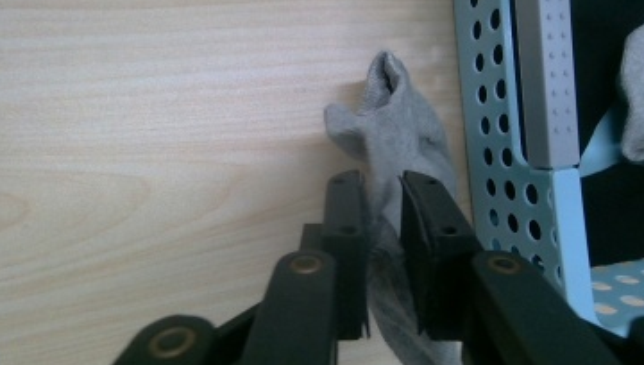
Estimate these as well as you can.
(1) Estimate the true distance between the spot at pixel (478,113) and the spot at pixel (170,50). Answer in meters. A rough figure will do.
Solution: 0.15 meters.
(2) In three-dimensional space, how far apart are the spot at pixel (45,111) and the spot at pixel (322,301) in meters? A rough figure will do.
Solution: 0.17 meters.
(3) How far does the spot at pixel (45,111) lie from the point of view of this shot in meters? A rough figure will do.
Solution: 0.17 meters.
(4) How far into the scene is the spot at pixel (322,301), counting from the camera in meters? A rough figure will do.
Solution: 0.06 meters.
